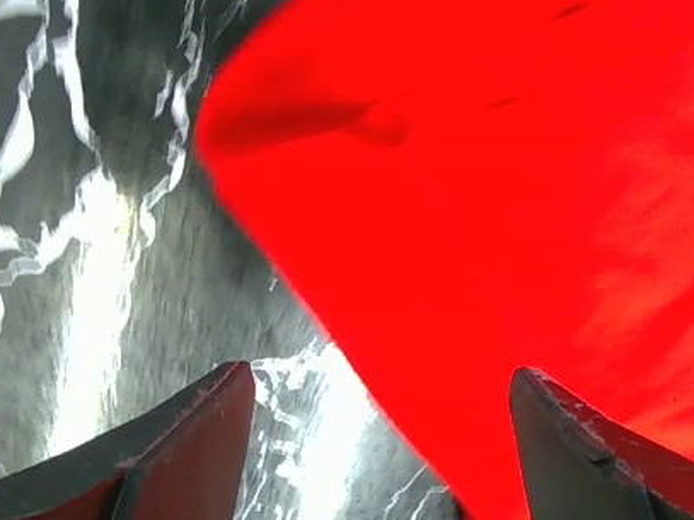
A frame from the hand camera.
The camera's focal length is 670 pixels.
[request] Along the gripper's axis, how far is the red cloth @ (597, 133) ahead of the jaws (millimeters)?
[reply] 121 millimeters.
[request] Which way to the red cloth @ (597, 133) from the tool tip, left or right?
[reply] Right.
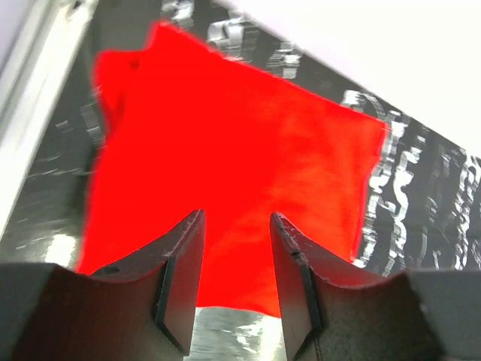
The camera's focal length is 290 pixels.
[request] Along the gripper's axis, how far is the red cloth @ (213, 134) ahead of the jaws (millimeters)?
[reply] 112 millimeters.
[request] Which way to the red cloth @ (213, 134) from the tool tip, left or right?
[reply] Left.
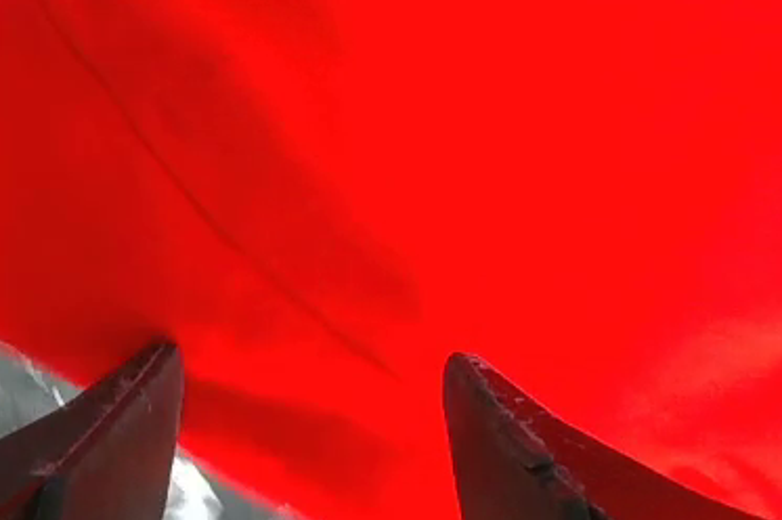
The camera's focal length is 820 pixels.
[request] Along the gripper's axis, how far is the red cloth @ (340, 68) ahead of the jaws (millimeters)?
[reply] 35 millimeters.
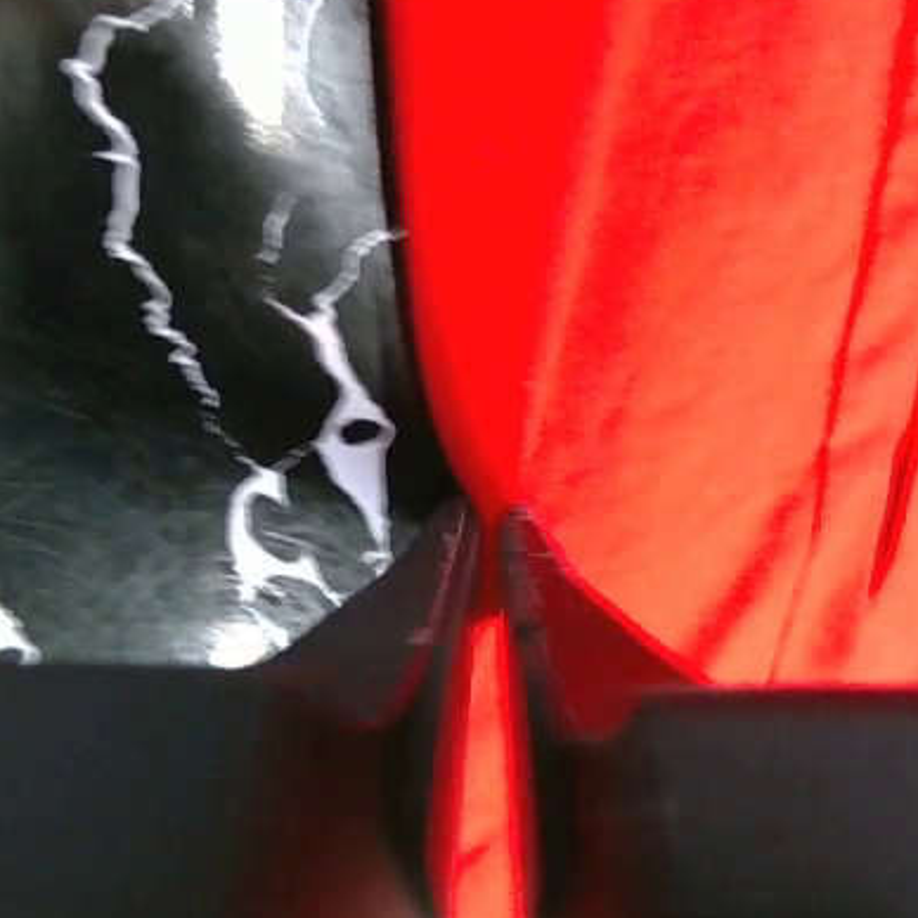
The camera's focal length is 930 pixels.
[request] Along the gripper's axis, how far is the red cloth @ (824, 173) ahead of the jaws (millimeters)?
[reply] 42 millimeters.
